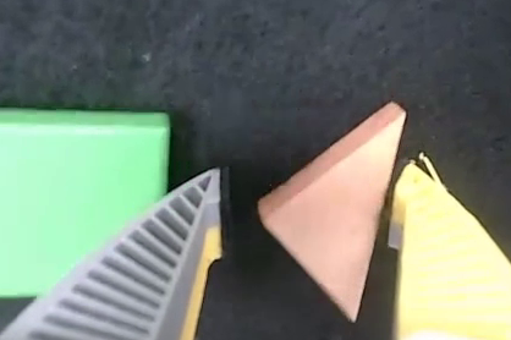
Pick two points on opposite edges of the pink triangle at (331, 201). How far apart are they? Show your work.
Actual size: about 2.2 cm
Endpoints: (277, 188), (379, 213)
Apparent size = sqrt((379 - 277)^2 + (213 - 188)^2) = 105 px
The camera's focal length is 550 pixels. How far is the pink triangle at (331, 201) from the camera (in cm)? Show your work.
Distance from the camera = focal length * actual size / apparent size = 550 * 2.2 / 105 = 11.5 cm
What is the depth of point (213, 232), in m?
0.111
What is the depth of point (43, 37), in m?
0.105
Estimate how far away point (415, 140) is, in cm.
12.0
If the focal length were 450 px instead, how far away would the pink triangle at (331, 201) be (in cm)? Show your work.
Distance from the camera = focal length * actual size / apparent size = 450 * 2.2 / 105 = 9.4 cm
